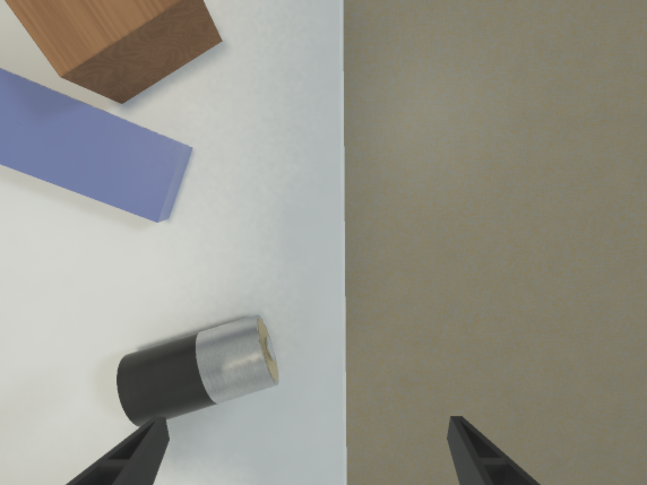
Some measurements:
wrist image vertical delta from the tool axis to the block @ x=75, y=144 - 6 cm up
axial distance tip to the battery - 6 cm
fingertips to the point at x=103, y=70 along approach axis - 7 cm
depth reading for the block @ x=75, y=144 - 16 cm
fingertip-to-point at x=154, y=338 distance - 12 cm
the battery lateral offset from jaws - 5 cm left
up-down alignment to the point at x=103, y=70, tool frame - 9 cm up
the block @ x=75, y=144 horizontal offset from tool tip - 9 cm left
